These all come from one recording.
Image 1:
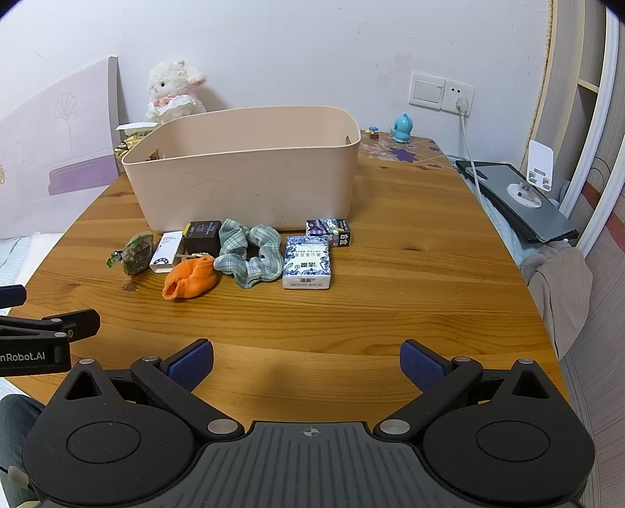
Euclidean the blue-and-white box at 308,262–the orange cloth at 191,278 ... 11.9 centimetres
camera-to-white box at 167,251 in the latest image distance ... 31.3 centimetres
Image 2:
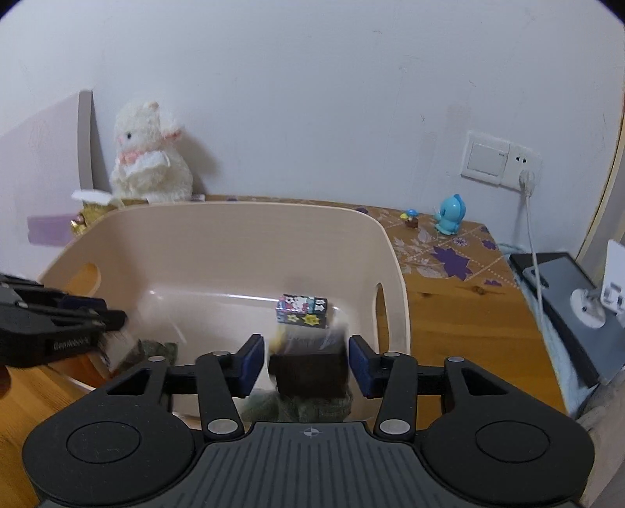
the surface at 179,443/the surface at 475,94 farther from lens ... the surface at 475,94
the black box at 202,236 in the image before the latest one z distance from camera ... 30.5 centimetres
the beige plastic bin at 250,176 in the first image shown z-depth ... 28.5 centimetres
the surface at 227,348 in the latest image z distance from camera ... 27.1 centimetres
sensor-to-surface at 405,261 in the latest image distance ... 39.3 centimetres
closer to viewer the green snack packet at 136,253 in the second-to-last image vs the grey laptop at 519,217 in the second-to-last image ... the green snack packet
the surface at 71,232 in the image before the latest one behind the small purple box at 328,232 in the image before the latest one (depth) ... 5.2 centimetres
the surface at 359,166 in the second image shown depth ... 48.3 centimetres
